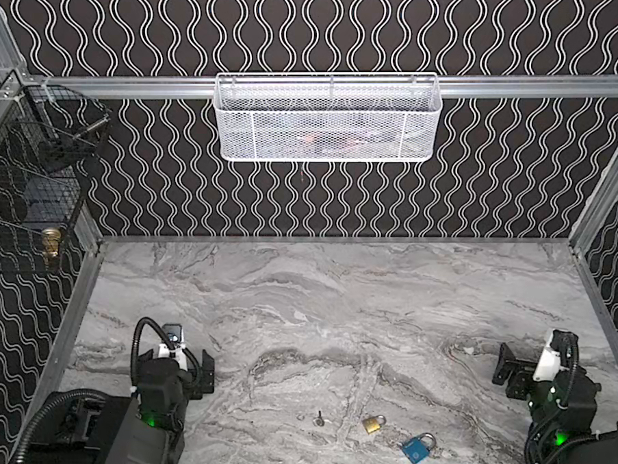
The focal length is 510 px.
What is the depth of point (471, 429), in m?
0.928
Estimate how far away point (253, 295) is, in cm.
112.0
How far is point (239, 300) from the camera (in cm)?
111.6
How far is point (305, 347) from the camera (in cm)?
104.0
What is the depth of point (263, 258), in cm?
119.1
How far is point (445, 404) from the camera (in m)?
0.963
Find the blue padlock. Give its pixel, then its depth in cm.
(419, 449), 89.9 cm
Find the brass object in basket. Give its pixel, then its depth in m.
(50, 235), 0.822 m
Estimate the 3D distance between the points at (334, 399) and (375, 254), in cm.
39.0
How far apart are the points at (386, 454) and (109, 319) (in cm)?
62.6
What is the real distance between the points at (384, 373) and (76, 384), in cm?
59.9
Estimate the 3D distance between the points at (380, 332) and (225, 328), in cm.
32.3
